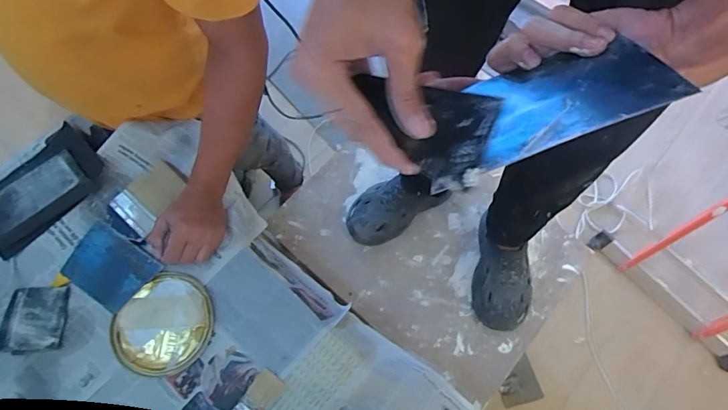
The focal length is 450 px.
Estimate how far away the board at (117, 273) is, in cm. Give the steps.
Endpoints: (77, 244), (138, 290)
Real size: about 12.1 cm
Apparent size = sqrt((138 - 77)^2 + (290 - 244)^2) = 76 px
Distance from the camera = focal length * real size / apparent size = 450 * 12.1 / 76 = 71.6 cm
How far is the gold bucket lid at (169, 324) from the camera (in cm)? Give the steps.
Endpoints: (110, 324), (215, 324)
Real size: about 16.1 cm
Apparent size = 215 - 110 = 105 px
Distance from the camera = focal length * real size / apparent size = 450 * 16.1 / 105 = 69.0 cm
